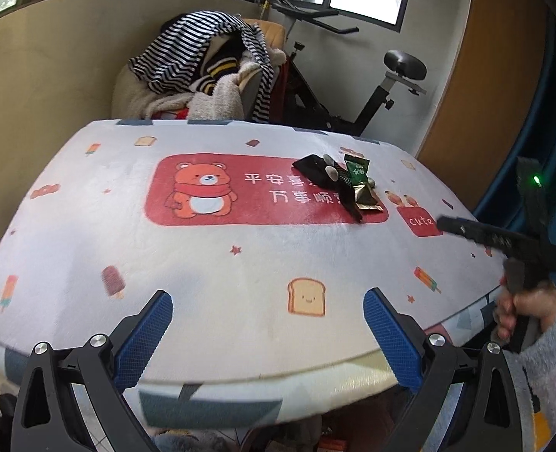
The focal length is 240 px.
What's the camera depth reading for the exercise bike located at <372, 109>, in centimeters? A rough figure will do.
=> About 95 centimetres from the camera.
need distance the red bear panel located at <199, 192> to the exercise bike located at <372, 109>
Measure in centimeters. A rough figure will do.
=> approx 97 centimetres
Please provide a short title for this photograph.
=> Gripper Facing a Decorated Table
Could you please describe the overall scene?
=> Two blue-padded gripper fingers extend toward a table with a white, cartoon-printed covering, on which a black item and a green and gold packet lie near the far side. Behind the table are a chair piled with clothing and an exercise bike against a plain wall. At the right, a person's hand holds a dark device in front of a blue curtain.
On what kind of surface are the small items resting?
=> They are resting on a table with a white covering that is printed with colourful cartoon designs.
